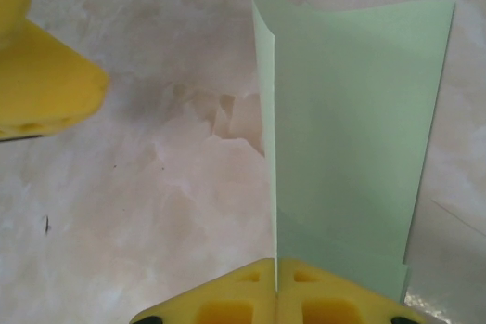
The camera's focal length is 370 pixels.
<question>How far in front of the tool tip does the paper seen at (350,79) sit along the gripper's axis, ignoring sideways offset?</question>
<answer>Approx. 6.9 centimetres.</answer>
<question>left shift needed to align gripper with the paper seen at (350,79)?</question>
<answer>No</answer>
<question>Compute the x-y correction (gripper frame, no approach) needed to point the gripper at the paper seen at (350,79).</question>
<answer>2.8 centimetres right, 3.2 centimetres up.</answer>
